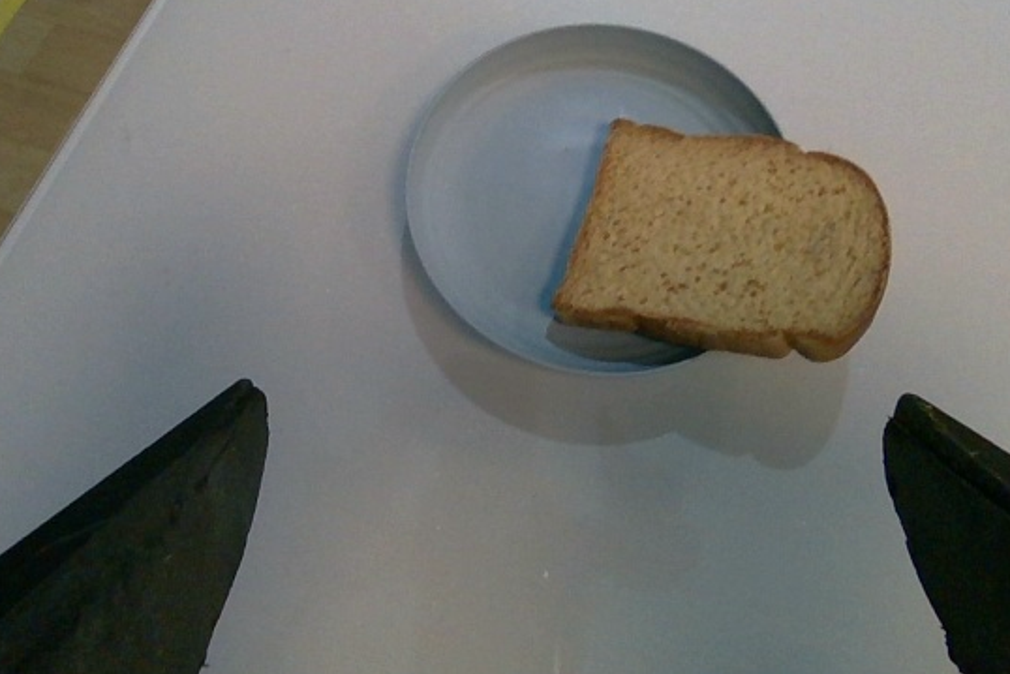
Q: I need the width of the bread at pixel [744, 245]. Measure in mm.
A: 141 mm
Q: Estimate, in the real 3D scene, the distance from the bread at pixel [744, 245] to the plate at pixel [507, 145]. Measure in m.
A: 0.135 m
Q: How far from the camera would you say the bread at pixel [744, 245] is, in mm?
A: 349 mm
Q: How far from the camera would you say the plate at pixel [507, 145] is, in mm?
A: 406 mm
